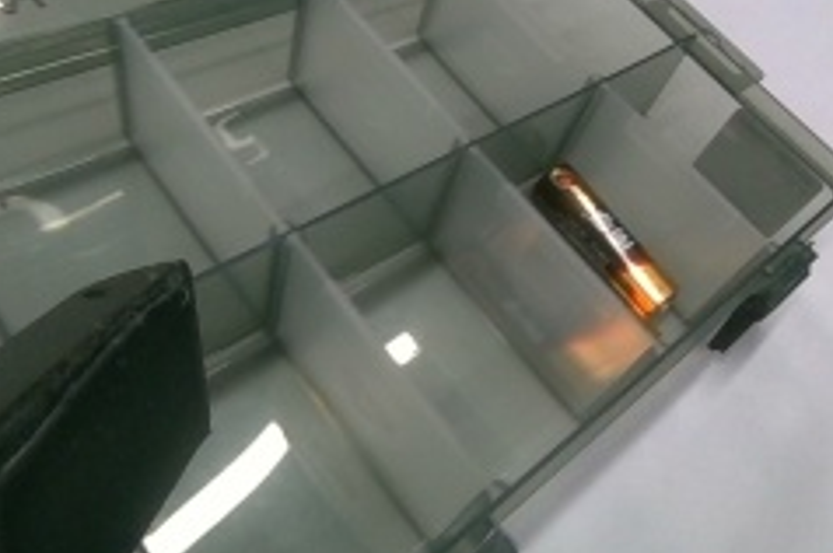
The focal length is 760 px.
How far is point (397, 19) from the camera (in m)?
0.248
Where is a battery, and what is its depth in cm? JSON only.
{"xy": [607, 243], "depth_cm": 20.7}
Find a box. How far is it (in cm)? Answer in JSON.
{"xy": [334, 236], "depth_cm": 16.0}
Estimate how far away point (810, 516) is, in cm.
19.7
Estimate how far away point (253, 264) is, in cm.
14.6
